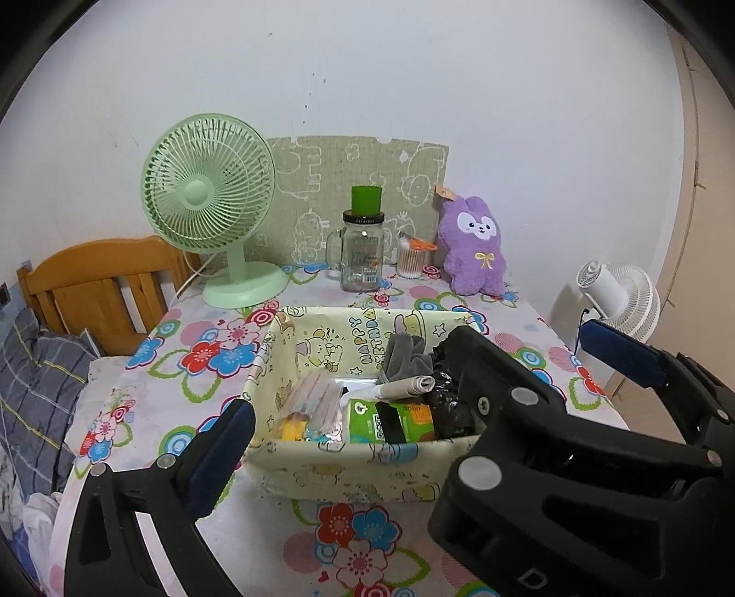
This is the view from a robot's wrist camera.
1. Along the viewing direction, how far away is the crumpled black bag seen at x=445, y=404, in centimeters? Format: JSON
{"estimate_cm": 22.5}
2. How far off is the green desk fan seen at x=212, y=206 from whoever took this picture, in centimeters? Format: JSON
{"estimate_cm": 32.2}
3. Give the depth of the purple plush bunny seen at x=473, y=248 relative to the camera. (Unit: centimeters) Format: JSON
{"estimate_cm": 51.1}
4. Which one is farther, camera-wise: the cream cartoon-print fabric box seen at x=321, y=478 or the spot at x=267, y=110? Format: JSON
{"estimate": "spot at x=267, y=110"}
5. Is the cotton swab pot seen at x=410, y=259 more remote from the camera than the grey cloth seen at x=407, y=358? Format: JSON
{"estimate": true}
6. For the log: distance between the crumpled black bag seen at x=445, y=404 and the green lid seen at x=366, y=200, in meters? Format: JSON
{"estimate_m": 0.352}
